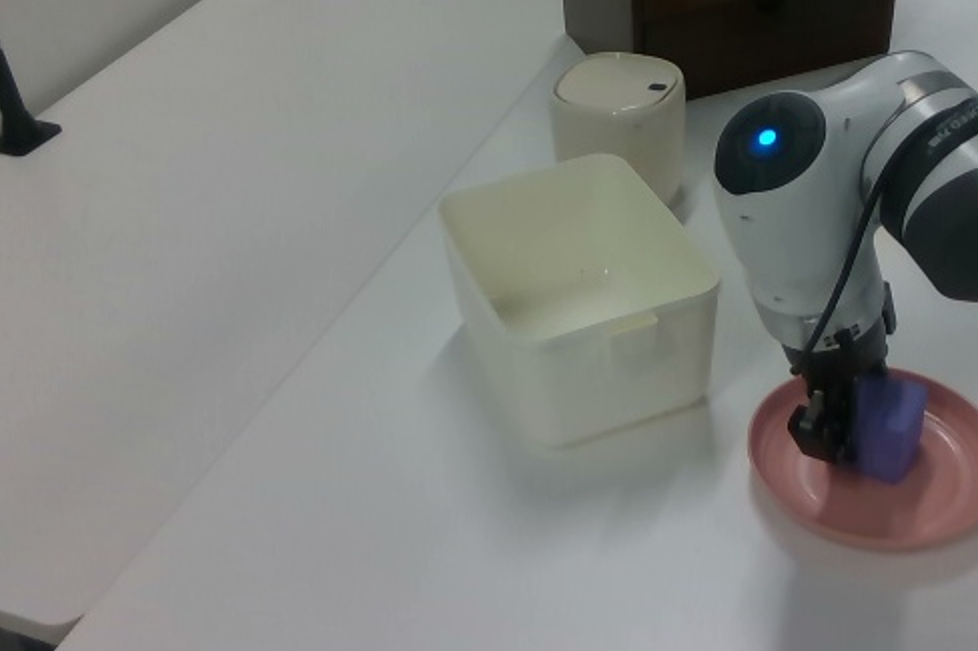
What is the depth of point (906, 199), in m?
0.71
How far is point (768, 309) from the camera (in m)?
0.80
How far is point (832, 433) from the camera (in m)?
0.93
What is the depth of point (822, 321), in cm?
79.0
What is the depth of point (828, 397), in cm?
88.0
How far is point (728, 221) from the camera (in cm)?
73.8
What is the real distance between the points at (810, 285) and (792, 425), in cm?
15.9
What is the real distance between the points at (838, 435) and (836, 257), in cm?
22.2
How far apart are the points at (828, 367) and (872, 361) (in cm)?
3.5
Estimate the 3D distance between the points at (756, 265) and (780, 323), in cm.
6.8
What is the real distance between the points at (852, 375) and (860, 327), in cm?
6.2
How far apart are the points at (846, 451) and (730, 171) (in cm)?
32.2
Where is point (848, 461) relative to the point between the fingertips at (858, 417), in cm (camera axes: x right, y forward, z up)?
-1.3, -2.4, -3.2
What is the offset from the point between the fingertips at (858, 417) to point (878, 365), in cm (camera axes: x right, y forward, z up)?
1.3, -1.0, 4.3
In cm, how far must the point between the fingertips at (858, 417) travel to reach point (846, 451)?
4.8
